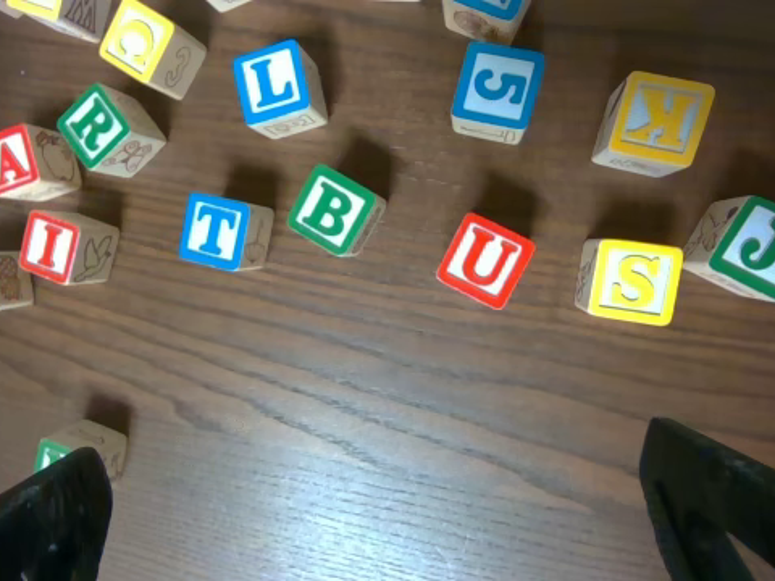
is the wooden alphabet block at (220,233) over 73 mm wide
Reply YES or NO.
NO

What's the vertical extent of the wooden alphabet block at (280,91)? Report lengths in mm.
30

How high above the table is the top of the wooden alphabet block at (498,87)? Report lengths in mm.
30

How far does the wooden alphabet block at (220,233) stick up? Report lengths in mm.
31

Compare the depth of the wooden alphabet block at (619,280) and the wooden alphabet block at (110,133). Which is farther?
wooden alphabet block at (110,133)

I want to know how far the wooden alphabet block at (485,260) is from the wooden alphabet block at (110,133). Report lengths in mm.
177

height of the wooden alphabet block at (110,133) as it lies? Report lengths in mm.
30

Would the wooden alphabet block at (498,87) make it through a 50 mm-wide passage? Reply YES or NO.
YES

